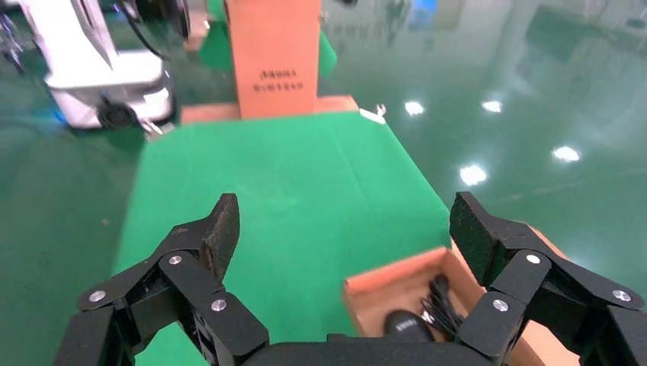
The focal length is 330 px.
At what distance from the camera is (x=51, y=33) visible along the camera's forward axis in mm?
1583

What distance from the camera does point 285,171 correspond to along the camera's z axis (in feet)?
2.298

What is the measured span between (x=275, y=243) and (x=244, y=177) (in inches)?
7.17

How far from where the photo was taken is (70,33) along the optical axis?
5.296 ft

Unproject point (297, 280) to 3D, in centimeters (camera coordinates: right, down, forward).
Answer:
(-4.4, 14.4, 51.2)

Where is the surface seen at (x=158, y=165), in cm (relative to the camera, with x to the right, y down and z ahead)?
(-34.7, -4.3, 68.7)

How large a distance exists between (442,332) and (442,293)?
0.177 ft

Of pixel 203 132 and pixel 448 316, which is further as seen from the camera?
pixel 203 132

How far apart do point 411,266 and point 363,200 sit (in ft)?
0.592

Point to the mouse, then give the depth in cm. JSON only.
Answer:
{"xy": [406, 325], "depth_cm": 43.8}

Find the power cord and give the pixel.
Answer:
[439, 301]

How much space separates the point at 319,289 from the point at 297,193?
212 millimetres

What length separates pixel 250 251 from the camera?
546 mm

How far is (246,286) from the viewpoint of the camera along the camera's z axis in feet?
1.636

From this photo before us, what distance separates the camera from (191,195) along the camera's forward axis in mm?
631

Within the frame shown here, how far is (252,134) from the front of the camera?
790mm

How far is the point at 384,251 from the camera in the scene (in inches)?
22.09

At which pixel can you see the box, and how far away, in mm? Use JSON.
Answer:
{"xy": [382, 284], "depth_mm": 504}

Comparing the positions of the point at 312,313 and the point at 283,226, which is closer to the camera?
the point at 312,313

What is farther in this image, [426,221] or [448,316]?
[426,221]
